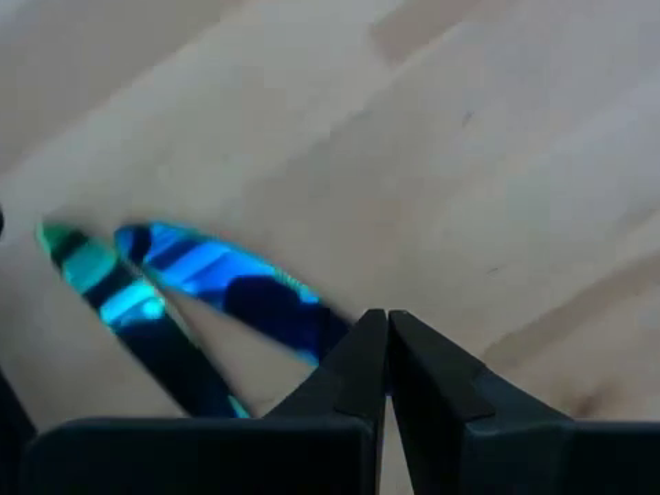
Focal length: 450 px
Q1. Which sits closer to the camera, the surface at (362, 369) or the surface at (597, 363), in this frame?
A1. That's the surface at (362, 369).

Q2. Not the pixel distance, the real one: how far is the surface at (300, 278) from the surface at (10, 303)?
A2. Roughly 10.0 cm in a straight line.

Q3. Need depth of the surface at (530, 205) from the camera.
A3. It's about 13.4 cm away.

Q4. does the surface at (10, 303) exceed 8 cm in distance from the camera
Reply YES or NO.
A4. YES.

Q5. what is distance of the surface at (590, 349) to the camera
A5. That's 13.3 cm.

